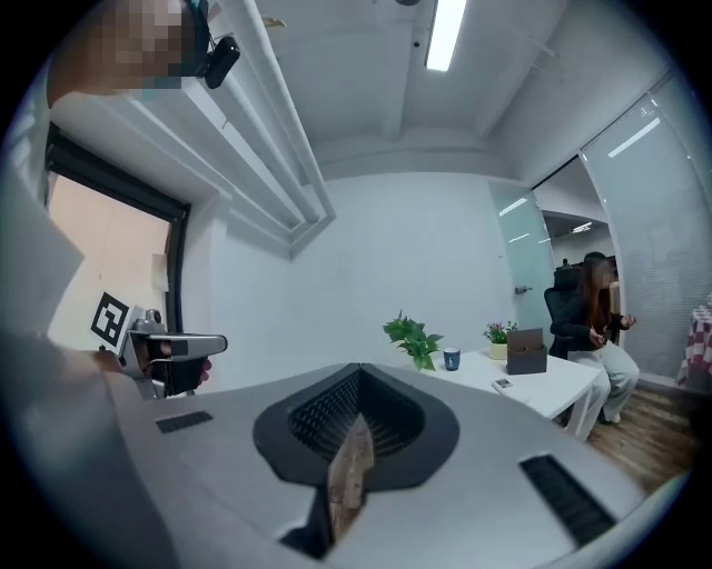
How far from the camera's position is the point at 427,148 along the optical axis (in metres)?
1.830

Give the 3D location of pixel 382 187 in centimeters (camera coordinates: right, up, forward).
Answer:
(24.7, 106.3, 170.3)

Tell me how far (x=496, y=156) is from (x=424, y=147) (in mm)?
1239

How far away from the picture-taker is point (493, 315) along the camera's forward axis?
4.927ft

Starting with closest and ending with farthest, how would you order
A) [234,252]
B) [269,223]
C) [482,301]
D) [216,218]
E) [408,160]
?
[216,218] < [234,252] < [269,223] < [482,301] < [408,160]

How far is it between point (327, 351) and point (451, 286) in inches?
54.75

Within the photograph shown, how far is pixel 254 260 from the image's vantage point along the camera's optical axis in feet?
3.699

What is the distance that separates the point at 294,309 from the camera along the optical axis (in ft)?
5.406

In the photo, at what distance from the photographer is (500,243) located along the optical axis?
1559mm

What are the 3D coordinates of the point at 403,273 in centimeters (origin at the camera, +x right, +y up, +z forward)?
(42.3, 9.4, 160.6)

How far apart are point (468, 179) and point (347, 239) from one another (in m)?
1.663

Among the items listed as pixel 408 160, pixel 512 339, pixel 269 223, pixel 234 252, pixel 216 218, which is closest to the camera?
pixel 512 339

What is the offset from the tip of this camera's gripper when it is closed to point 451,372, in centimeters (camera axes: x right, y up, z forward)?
(41.6, -34.7, 54.4)

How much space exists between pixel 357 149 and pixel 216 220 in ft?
6.581

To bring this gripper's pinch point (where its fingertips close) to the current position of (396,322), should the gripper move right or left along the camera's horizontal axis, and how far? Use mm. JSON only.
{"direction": "right", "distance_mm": 181}

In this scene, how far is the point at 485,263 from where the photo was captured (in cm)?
155.5

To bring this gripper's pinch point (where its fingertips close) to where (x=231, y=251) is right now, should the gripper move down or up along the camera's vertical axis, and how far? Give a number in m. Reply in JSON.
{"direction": "up", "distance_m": 0.249}

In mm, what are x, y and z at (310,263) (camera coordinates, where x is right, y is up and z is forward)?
(-497, 201, 1678)

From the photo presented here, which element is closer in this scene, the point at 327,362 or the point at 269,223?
the point at 269,223

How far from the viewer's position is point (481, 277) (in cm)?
154.7

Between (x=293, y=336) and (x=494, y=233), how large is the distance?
97.15 inches

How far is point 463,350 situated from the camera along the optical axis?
1.494m

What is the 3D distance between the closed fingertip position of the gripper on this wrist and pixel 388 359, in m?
1.623

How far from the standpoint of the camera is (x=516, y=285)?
1504 mm

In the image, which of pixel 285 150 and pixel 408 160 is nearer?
pixel 285 150

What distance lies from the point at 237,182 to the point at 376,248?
1.293m

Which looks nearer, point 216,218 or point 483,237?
point 216,218
